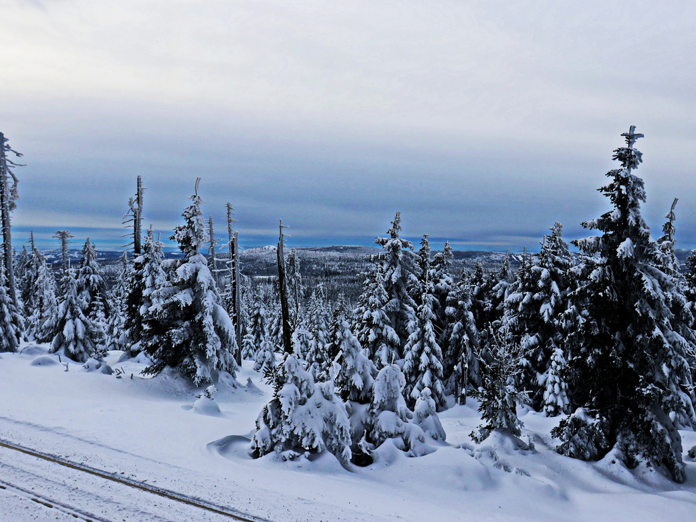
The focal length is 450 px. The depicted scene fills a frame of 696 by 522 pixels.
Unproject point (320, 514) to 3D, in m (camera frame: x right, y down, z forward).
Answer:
(-0.64, 5.91, 10.55)

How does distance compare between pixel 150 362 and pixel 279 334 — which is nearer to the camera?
pixel 150 362

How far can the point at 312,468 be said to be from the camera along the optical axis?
13373 mm

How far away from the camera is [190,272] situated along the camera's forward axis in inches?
906

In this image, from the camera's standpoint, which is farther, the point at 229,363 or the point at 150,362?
the point at 150,362

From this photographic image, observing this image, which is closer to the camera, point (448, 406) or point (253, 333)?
point (448, 406)

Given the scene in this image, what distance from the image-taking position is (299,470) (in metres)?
13.1

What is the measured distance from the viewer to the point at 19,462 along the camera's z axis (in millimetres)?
11839

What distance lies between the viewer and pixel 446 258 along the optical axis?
111ft

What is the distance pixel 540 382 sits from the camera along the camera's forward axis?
27323 mm

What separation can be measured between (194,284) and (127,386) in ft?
19.0

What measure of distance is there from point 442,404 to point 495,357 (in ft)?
40.4

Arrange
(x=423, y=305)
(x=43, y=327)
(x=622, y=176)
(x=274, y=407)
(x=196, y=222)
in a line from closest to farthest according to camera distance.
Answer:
(x=274, y=407) → (x=622, y=176) → (x=196, y=222) → (x=423, y=305) → (x=43, y=327)

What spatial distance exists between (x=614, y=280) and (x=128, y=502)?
17.4 meters

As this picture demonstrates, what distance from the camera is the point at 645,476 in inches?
623

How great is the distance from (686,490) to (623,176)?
11.3m

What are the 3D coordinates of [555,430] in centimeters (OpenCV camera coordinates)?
(846, 689, 1835)

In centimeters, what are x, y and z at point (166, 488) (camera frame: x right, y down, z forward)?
(-445, 557, 1111)

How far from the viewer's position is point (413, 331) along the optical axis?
94.4 feet

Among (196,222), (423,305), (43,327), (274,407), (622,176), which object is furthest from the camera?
(43,327)

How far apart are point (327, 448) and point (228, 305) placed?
42372mm

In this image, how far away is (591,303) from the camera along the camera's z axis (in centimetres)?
1745

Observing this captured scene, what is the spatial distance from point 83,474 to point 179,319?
12.7 meters
